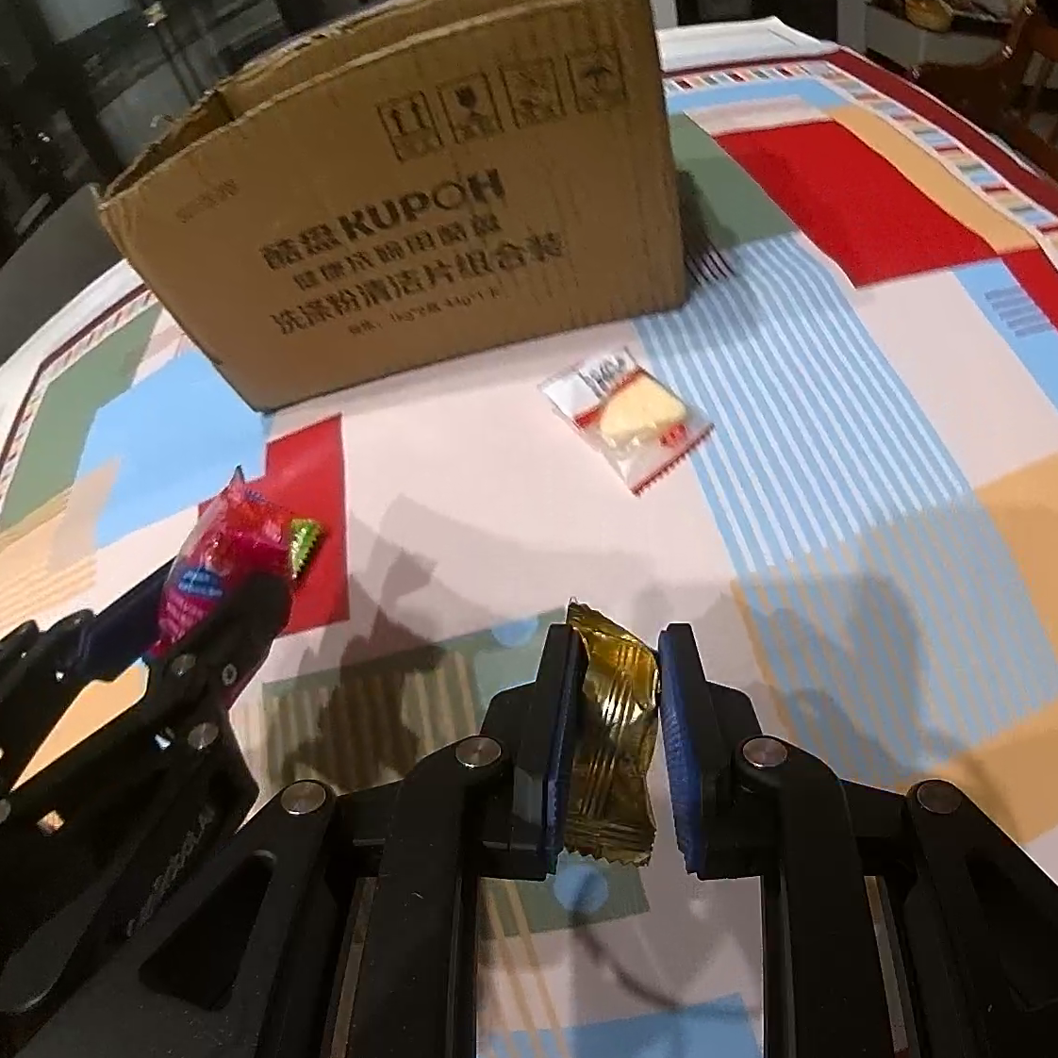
Looking at the cheese packet located at (621, 411), how wide is it in cm? Return JSON.
=> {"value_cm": 3.7}
Distance of the cheese packet located at (621, 411) from the lens in cm? Return JSON.
=> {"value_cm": 22.3}
Need depth of the cardboard box located at (444, 173) from the camera. (in cm) Return JSON.
=> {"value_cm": 17.6}
Could you estimate how far the gold candy located at (611, 824) is from the camera in cm? Return JSON.
=> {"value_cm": 10.1}
